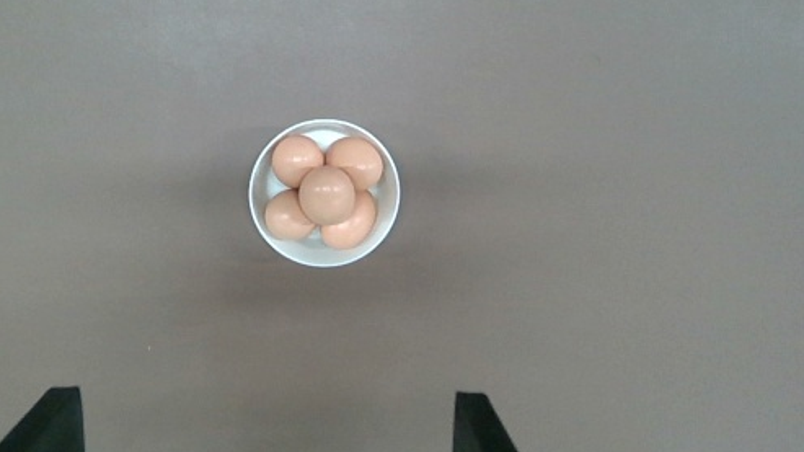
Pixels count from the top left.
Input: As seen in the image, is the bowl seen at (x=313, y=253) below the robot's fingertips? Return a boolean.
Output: False.
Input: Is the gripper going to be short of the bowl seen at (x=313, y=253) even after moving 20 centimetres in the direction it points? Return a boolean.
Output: True
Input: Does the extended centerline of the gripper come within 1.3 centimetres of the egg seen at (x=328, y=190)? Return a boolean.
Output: False
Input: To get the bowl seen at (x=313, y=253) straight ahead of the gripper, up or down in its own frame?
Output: Down.
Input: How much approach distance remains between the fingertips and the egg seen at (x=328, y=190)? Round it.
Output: Roughly 0.32 metres.
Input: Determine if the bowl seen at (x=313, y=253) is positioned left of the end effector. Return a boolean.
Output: False
